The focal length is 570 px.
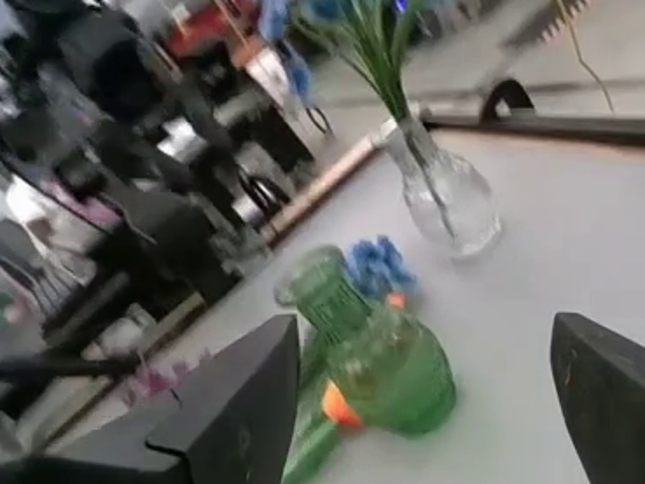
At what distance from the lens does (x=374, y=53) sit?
1.418 feet

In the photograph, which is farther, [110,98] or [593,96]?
[593,96]

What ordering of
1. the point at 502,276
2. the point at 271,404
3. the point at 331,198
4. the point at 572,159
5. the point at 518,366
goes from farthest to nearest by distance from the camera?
the point at 331,198, the point at 572,159, the point at 502,276, the point at 518,366, the point at 271,404

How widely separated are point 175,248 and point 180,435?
69.1 centimetres

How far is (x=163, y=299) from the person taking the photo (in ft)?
3.299

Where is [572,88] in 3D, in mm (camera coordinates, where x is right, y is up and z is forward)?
(1265, 777, 2753)

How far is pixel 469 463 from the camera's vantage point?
33.0 centimetres

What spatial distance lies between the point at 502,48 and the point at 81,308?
3.490 meters

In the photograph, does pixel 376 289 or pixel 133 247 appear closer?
pixel 376 289

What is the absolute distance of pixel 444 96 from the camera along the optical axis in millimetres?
3792

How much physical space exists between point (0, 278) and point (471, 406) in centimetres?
126.1

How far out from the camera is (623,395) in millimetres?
76

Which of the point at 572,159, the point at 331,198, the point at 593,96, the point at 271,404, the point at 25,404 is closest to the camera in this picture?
the point at 271,404

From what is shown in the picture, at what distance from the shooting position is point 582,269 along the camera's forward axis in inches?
15.32

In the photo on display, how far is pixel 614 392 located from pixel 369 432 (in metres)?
0.347

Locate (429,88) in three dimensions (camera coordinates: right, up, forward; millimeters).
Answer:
(792, 1130, 4122)

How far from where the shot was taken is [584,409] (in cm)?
8.8

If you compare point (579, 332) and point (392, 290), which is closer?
point (579, 332)

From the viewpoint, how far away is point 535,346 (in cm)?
36.4

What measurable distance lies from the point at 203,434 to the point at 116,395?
77.2 centimetres

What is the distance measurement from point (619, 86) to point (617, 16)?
857 mm

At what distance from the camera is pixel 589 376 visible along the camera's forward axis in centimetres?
8.6

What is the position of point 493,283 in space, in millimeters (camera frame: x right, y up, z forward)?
(137, -34, 442)
